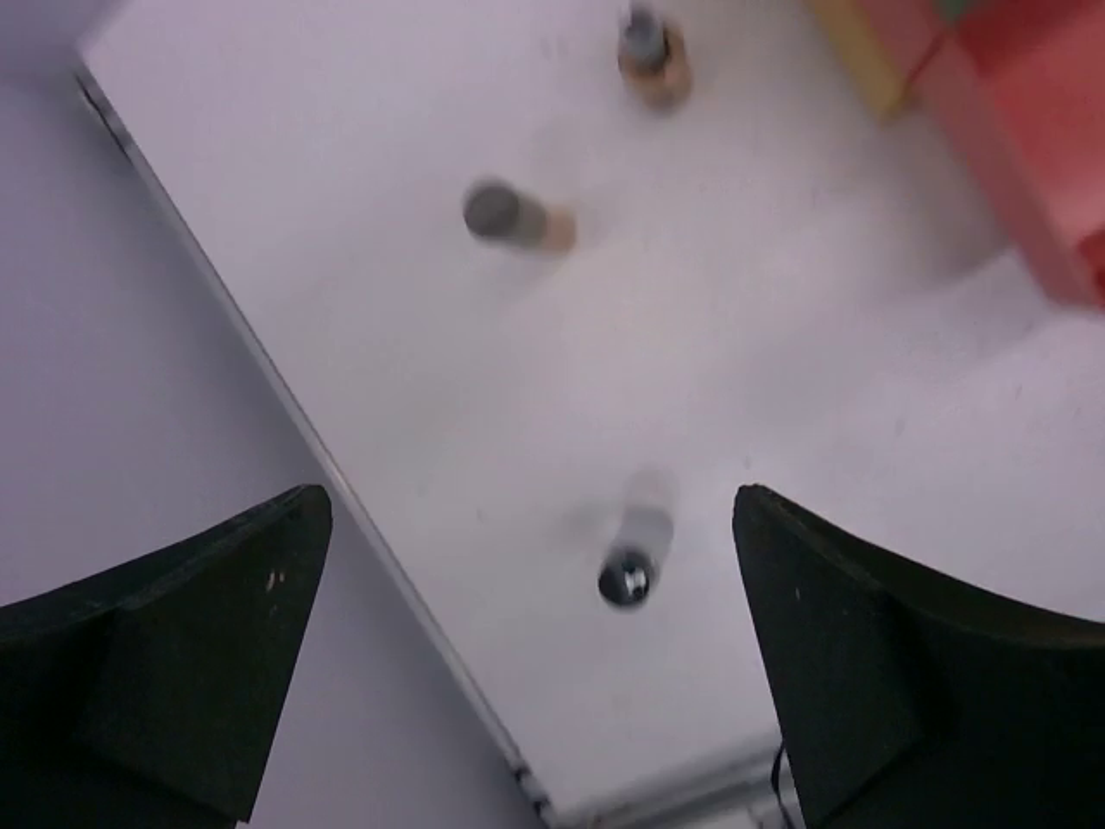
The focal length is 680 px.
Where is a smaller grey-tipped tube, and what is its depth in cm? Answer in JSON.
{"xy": [501, 215], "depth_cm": 32.9}
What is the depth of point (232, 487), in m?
0.491
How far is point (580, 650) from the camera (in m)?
0.490
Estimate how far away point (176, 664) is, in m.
0.091
